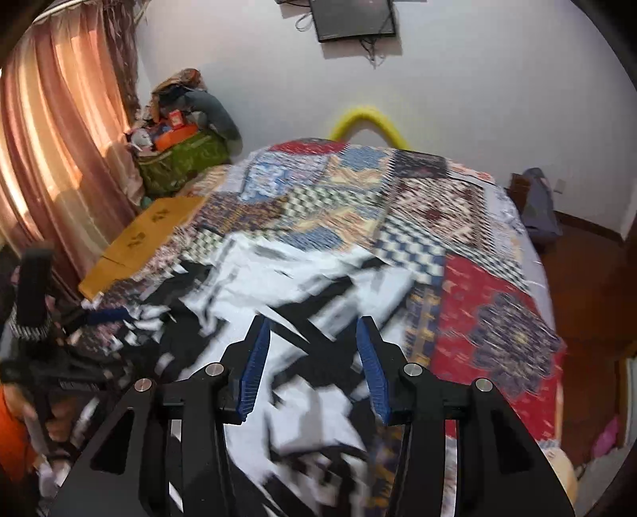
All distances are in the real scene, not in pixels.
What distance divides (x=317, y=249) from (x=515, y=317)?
0.860 feet

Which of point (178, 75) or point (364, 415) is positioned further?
point (178, 75)

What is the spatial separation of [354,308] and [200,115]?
159.1cm

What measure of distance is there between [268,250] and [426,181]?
394mm

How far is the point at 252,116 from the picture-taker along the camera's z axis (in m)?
1.355

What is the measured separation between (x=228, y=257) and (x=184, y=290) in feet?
0.287

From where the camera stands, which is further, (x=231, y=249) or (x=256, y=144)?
(x=256, y=144)

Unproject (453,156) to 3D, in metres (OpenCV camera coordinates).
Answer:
(0.793, -0.607, 1.111)

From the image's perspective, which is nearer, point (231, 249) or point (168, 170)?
point (231, 249)

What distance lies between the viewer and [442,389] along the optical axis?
62mm

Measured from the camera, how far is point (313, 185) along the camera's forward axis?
56.2 cm

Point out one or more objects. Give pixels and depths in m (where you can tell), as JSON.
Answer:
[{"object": "shirt", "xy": [279, 278], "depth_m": 0.298}, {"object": "curtain", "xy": [48, 159]}]

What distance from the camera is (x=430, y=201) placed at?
1.486 ft

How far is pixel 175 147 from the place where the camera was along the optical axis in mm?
1197

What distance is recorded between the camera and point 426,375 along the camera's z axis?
0.068 m

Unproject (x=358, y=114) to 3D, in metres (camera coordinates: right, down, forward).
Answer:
(0.256, -0.822, 1.144)

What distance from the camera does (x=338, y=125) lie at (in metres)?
1.227

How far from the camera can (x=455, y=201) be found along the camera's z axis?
434 millimetres
